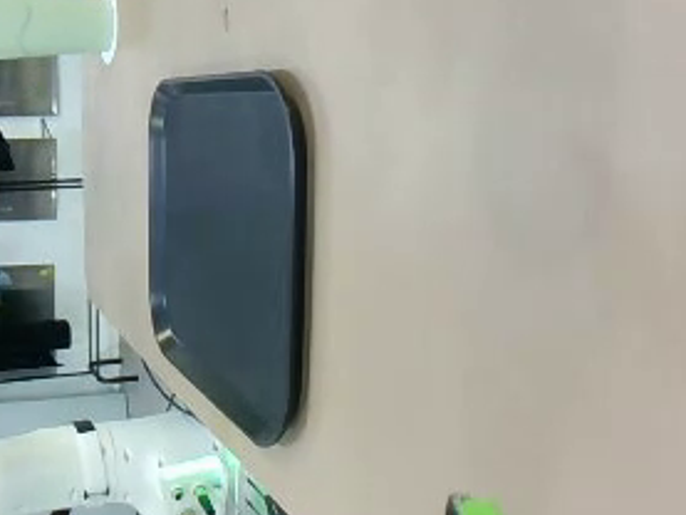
Determine whether the surface at 560,157 or the surface at 241,174 is closer to the camera.
surface at 560,157

Is the surface at 154,58 less than 70 centimetres out from the lens?
no

If I'm looking through this camera, how far away is the tray at 231,253 (centimeters)? Round it.
70

